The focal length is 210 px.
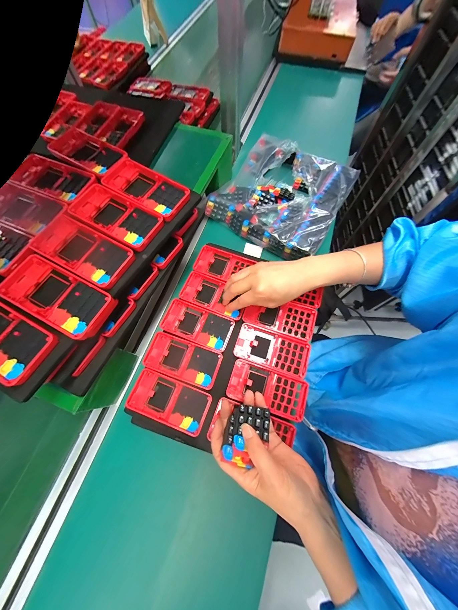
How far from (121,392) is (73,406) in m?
0.102

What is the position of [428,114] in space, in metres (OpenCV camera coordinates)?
(0.484, -0.463, 0.513)

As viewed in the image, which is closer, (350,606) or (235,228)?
(350,606)

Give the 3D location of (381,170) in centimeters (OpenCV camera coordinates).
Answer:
(49.9, -44.2, 69.4)

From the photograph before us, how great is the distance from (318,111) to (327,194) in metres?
0.612

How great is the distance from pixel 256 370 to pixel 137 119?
0.582m

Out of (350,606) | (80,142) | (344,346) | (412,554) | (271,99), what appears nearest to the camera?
(412,554)

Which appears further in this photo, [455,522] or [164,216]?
[164,216]

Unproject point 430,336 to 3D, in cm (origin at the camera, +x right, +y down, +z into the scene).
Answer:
(23.5, 3.7, 24.6)

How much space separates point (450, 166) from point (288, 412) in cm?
61.2

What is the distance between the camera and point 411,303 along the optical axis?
1.030 feet

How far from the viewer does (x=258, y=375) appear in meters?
0.357

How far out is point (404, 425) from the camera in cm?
21.7

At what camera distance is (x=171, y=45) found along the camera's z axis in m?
0.876

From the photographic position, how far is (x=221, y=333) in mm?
369

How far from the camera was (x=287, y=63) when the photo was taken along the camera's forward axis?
796mm

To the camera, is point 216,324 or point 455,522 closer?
point 455,522

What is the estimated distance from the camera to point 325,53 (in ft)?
2.509

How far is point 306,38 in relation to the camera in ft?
2.418

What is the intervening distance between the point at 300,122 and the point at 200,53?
517 mm

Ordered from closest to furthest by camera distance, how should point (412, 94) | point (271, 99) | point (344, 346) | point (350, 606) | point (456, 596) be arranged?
1. point (456, 596)
2. point (350, 606)
3. point (344, 346)
4. point (412, 94)
5. point (271, 99)

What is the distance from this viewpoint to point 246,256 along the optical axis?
434 mm

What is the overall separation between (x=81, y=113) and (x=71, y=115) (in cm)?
2.4
